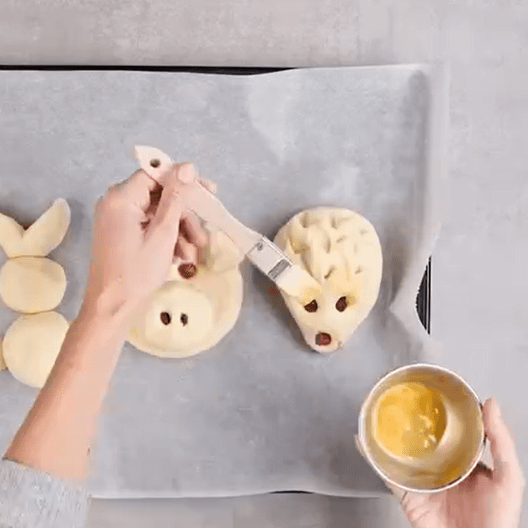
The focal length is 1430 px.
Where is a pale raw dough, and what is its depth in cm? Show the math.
Pixel: (333, 269)
Edge pixels: (327, 207), (337, 348)
Apparent size = sqrt((337 - 327)^2 + (348 - 207)^2) = 141 px
Actual size ≈ 12.6 cm
Distance = focal length * actual size / apparent size = 1430 * 12.6 / 141 = 127.8 cm
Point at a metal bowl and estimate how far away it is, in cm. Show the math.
Pixel: (449, 446)
Edge pixels: (407, 490), (450, 372)
Apparent size = sqrt((450 - 407)^2 + (490 - 372)^2) = 126 px
Actual size ≈ 10.6 cm
Distance = focal length * actual size / apparent size = 1430 * 10.6 / 126 = 120.3 cm
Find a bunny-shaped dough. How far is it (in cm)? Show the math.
Pixel: (28, 293)
Edge pixels: (26, 383), (56, 200)
Apparent size = sqrt((56 - 26)^2 + (383 - 200)^2) = 185 px
Actual size ≈ 16.6 cm
Distance = focal length * actual size / apparent size = 1430 * 16.6 / 185 = 128.3 cm
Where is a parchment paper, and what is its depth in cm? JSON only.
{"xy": [264, 186], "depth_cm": 131.2}
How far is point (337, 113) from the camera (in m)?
1.308
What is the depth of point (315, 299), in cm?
126.8
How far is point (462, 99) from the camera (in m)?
1.347
